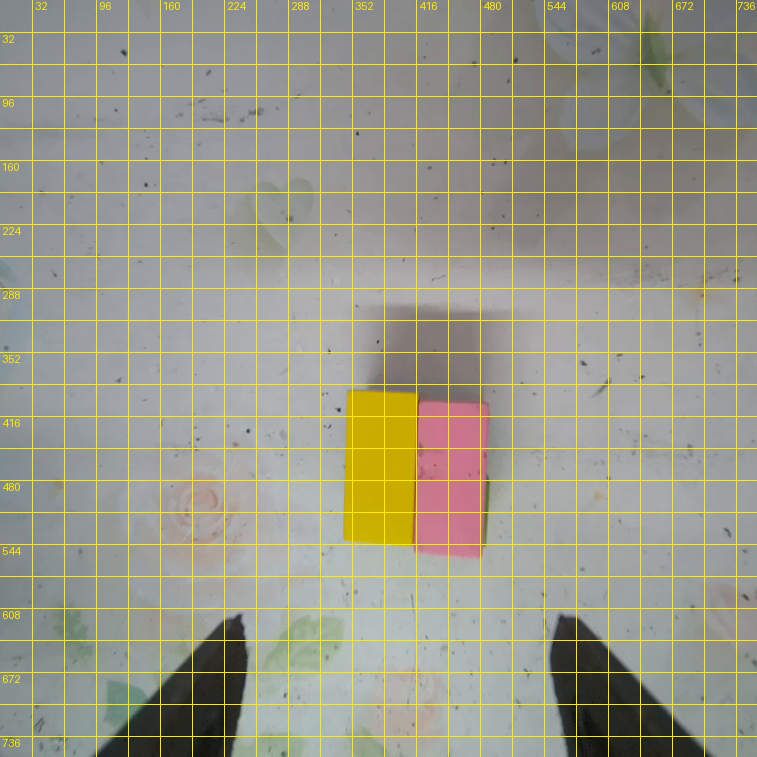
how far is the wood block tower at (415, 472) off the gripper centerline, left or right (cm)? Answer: 0.8 cm to the right
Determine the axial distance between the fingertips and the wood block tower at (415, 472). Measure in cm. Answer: around 8.0 cm
